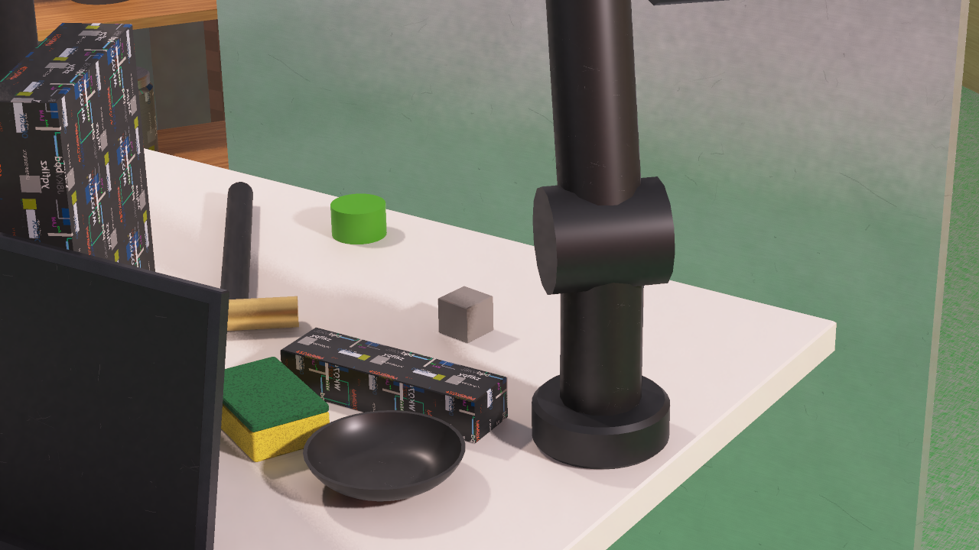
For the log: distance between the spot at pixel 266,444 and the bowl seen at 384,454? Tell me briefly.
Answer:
Straight line: 0.09 meters.
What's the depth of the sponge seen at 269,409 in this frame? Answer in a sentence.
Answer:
The camera is 1.45 meters from the sponge seen at 269,409.
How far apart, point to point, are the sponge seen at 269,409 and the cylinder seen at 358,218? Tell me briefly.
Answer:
Estimated: 0.39 meters.
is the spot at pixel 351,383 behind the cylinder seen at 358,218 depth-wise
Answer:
No.
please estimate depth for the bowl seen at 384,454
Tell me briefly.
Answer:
Depth: 1.44 meters.
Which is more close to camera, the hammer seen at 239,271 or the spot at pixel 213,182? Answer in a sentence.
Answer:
It looks like the hammer seen at 239,271 is nearer.
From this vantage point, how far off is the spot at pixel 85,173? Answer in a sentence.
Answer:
I'd estimate 1.34 meters.
